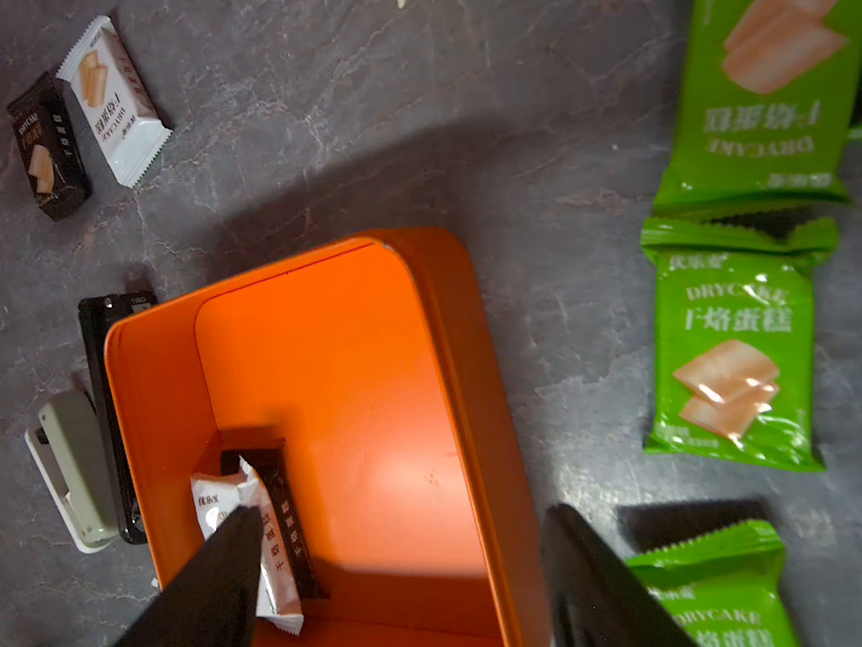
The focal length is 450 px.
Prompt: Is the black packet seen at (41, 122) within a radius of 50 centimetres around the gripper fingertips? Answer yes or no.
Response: yes

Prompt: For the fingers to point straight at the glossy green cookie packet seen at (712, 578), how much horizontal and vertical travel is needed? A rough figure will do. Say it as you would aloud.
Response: eleven centimetres right; seven centimetres down

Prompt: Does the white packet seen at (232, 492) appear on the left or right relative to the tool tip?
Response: left

